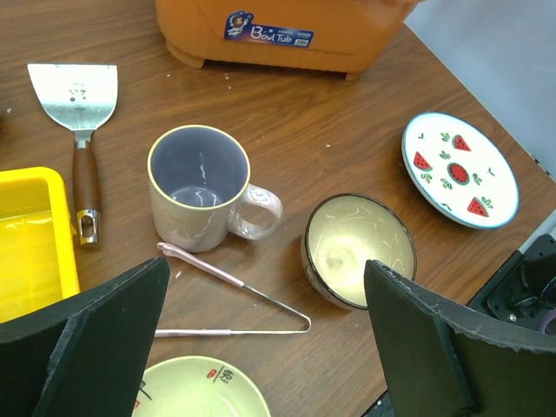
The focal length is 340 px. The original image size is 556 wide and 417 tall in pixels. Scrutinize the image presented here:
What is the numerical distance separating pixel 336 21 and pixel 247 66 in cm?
15.0

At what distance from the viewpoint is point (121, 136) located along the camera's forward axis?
0.408 metres

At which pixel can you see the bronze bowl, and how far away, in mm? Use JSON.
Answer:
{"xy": [358, 250], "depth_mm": 417}

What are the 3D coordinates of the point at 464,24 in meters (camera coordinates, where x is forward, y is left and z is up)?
(0.665, -0.359, 0.371)

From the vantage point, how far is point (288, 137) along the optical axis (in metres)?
0.479

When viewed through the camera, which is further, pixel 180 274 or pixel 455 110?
pixel 455 110

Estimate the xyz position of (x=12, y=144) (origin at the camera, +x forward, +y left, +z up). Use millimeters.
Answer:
(367, 297, 73)

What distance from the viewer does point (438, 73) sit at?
657mm

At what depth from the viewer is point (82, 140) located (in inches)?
14.72

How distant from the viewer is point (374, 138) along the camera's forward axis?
20.79 inches

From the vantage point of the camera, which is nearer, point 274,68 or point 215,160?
point 215,160

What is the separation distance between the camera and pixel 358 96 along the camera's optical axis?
0.560m

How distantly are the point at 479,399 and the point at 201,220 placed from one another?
0.253 m

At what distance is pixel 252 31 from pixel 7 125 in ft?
1.006

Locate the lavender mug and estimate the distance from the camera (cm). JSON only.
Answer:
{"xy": [195, 186], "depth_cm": 38.1}

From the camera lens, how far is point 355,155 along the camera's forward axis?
50.1 centimetres

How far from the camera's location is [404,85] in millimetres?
608

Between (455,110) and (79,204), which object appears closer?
(79,204)

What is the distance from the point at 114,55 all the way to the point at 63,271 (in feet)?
1.063
